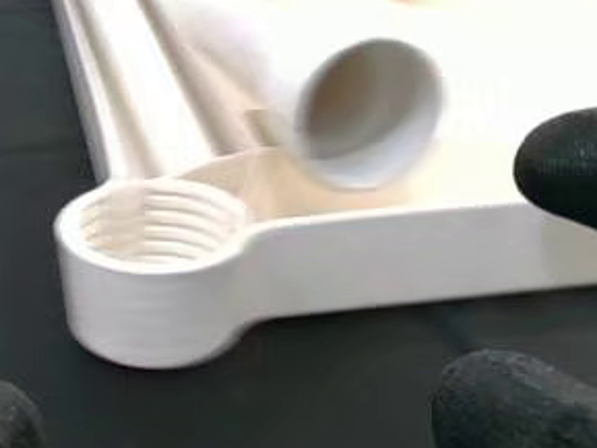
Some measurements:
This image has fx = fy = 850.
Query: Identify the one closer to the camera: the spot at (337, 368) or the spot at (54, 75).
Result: the spot at (337, 368)
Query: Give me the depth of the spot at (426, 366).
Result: ~26.1 cm
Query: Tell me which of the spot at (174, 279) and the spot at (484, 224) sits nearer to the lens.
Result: the spot at (174, 279)
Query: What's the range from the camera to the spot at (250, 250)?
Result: ~23.7 cm
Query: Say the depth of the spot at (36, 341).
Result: ~25.0 cm
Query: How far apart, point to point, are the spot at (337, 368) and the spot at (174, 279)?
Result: ~6.4 cm
